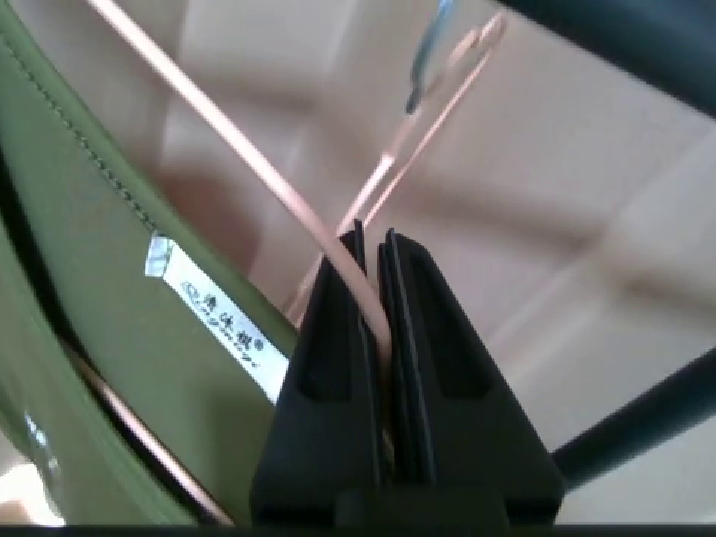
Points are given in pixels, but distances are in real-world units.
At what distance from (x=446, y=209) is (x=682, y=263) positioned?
0.660ft

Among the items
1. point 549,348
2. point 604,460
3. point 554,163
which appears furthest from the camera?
point 549,348

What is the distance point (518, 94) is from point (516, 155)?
0.046m

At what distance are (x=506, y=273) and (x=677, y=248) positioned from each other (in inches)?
5.16

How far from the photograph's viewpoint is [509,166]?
347 millimetres

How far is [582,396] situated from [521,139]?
1.136 ft

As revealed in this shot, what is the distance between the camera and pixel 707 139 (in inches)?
12.61

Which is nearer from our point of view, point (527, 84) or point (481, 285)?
point (527, 84)

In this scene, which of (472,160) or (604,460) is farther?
(472,160)

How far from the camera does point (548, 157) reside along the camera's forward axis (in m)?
0.341

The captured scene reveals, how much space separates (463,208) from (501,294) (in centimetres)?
10.4

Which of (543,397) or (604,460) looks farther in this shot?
(543,397)

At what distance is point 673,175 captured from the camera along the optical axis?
1.123 ft

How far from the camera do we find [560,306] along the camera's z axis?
0.442 m

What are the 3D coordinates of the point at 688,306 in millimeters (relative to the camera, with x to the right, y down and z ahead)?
(295, 34, 437)

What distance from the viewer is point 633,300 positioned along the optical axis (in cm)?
43.3

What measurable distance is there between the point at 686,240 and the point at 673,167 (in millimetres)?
75

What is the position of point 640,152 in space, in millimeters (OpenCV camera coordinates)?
(192, -79, 332)

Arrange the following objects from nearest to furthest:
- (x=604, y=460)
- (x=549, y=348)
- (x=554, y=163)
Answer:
(x=604, y=460)
(x=554, y=163)
(x=549, y=348)

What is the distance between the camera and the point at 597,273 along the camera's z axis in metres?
0.411

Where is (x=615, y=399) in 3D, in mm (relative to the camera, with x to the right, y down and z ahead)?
(292, 148, 552)

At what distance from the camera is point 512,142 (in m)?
0.334

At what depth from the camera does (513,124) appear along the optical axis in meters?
0.325
